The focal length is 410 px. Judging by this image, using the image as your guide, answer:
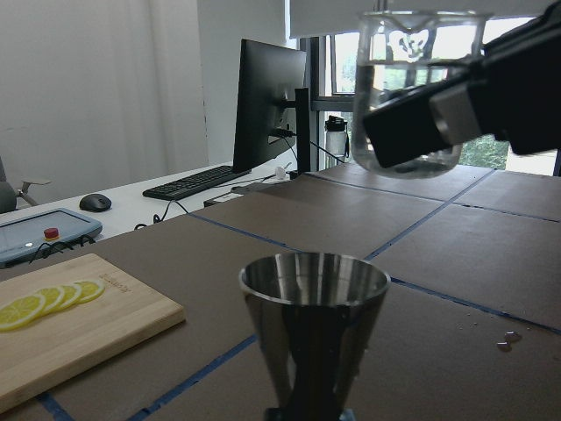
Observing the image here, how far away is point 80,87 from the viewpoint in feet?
8.135

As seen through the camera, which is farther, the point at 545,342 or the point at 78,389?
the point at 545,342

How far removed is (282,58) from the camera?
44.44 inches

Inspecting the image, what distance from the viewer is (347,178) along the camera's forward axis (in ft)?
3.640

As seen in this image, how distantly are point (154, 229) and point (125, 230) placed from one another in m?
0.330

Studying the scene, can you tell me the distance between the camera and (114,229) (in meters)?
1.053

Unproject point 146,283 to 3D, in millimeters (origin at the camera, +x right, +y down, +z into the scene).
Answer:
(-186, 98, 565)

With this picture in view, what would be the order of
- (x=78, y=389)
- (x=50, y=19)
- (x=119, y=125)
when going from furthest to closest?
(x=119, y=125) → (x=50, y=19) → (x=78, y=389)

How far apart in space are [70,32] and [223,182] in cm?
166.3

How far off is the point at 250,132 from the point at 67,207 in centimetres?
62.8

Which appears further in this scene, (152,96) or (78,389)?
(152,96)

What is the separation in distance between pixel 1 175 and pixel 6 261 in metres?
1.538

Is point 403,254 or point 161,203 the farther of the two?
point 161,203

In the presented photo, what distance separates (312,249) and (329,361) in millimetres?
527

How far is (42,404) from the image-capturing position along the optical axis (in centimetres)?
35.5

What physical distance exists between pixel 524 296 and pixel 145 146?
259.1 centimetres

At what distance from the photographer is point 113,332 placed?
0.428 meters

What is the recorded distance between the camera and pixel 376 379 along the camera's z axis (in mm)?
382

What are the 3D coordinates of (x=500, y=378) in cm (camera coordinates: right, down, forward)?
(20.4, 15.5, 37.9)

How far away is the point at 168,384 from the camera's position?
380mm

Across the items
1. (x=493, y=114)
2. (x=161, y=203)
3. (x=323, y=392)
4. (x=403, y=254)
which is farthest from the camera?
(x=161, y=203)

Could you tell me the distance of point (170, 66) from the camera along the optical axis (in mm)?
2426

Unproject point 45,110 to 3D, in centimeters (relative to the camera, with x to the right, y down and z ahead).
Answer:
(-136.5, -58.9, 235.3)
